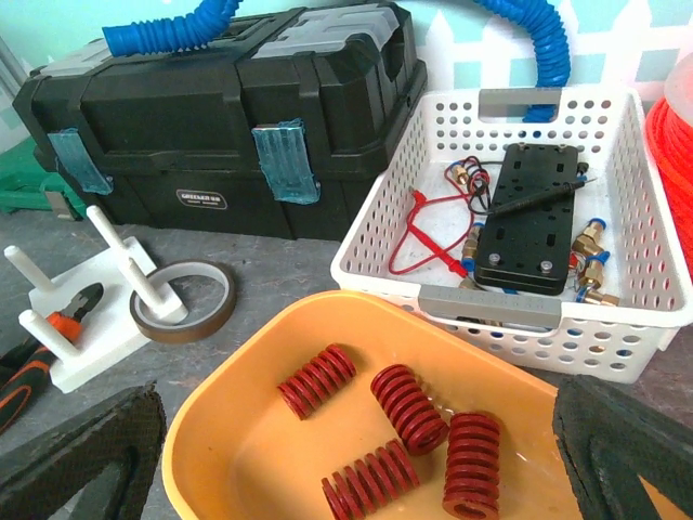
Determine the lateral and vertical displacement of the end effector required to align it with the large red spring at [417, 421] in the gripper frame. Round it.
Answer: 4 centimetres right, 13 centimetres down
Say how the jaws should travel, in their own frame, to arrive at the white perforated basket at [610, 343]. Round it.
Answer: 15 centimetres right, 8 centimetres down, 13 centimetres forward
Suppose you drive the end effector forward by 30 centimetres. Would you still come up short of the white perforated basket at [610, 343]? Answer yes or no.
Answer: no
